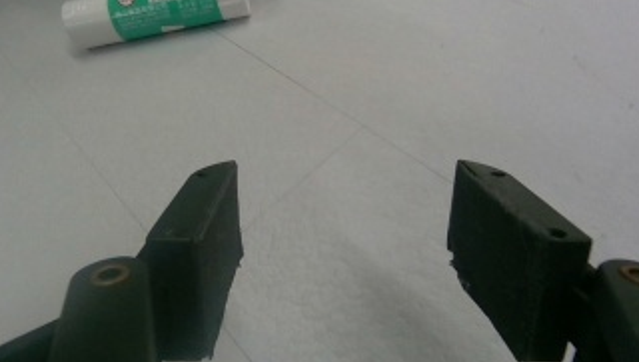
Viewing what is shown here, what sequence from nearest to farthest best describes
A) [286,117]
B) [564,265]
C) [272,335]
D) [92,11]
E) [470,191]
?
[564,265], [470,191], [272,335], [286,117], [92,11]

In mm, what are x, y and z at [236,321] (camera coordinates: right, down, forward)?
(-27, 46, 143)

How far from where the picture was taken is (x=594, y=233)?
5.77 inches

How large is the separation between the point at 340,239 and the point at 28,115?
173 mm

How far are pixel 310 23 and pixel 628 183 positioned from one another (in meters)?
0.159

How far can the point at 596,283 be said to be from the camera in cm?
6.7

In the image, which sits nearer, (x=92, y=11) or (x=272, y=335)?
(x=272, y=335)

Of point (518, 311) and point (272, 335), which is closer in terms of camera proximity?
point (518, 311)

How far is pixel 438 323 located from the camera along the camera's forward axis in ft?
0.447

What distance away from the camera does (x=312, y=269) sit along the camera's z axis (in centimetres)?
15.1

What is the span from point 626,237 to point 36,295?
0.676 ft

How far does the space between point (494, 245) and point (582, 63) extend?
0.148 m

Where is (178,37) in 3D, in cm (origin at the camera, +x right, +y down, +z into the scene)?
(-7.7, -7.9, 23.4)

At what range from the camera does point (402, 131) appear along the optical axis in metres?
0.180

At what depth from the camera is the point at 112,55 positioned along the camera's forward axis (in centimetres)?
23.3

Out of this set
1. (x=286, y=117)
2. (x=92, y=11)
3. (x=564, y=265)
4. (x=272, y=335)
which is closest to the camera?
(x=564, y=265)

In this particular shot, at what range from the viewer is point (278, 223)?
0.162 meters

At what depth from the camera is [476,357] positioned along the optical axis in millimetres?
130

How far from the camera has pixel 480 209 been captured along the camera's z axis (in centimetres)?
8.7

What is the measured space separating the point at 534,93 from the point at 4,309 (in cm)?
22.3

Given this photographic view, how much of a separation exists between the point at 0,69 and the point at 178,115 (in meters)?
0.126

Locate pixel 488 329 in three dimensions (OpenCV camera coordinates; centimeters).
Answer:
(5.1, 4.5, 13.4)

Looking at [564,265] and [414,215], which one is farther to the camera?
[414,215]
